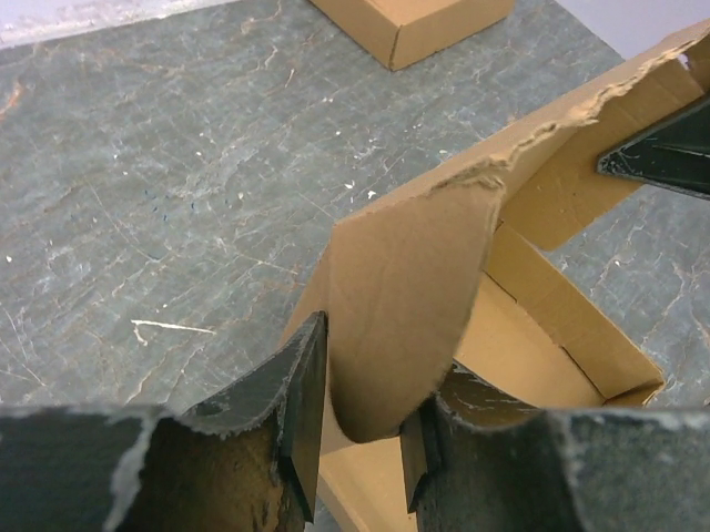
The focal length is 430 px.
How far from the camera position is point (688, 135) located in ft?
0.823

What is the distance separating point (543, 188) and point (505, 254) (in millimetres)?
82

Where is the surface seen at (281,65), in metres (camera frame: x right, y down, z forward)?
(-0.098, -0.243, 0.525)

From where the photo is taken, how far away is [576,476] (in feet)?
0.100

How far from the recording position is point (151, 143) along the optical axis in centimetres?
44.1

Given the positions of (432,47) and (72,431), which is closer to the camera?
(72,431)

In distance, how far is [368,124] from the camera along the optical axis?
0.503 meters

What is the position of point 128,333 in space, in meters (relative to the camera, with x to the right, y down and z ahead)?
(-0.191, 0.056, 0.351)

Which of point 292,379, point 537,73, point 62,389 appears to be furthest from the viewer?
point 537,73

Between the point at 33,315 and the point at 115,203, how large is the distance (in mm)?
119

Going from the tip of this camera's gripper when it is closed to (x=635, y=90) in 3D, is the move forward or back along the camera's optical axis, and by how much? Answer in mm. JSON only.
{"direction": "forward", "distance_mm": 109}

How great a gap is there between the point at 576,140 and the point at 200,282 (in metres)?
0.319

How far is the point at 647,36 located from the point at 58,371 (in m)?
0.855

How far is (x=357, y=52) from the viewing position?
559 millimetres

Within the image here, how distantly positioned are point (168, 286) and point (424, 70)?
1.367 ft

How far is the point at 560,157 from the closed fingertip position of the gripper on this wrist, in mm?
234

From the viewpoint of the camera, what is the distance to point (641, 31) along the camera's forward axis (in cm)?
65.2

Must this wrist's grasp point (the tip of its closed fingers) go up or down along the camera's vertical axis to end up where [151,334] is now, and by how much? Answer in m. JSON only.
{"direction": "down", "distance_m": 0.038}

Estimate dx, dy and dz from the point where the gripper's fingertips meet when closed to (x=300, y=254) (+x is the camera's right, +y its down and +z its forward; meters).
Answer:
(-0.056, -0.029, 0.261)

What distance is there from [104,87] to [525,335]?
508 millimetres

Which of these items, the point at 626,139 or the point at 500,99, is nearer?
the point at 626,139

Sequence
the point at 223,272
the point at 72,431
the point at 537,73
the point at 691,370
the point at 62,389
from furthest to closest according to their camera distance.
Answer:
the point at 537,73 → the point at 691,370 → the point at 223,272 → the point at 62,389 → the point at 72,431

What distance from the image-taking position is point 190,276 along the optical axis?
1.255ft

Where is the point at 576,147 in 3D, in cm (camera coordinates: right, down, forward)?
(14.8, -8.1, 29.7)

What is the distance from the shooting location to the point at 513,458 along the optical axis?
0.038 metres

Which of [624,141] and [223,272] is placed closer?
[624,141]

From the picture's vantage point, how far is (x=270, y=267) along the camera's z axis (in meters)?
0.399
